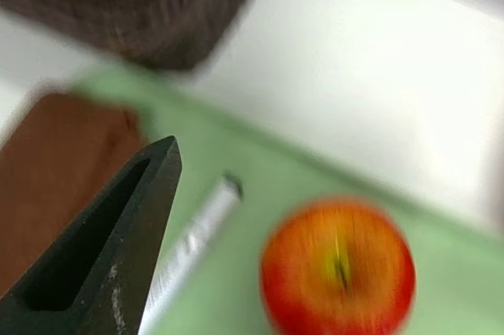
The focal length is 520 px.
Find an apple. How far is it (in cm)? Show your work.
Position in the image: (336, 265)
Edges: (260, 279), (414, 279)
Size in pixels = 414 − 260 = 154 px
Real size ≈ 7.2 cm
Depth = focal length × real size ÷ size in pixels = 520 × 7.2 ÷ 154 = 24.3 cm
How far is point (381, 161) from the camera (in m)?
0.341
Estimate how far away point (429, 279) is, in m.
0.313
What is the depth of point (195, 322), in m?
0.297
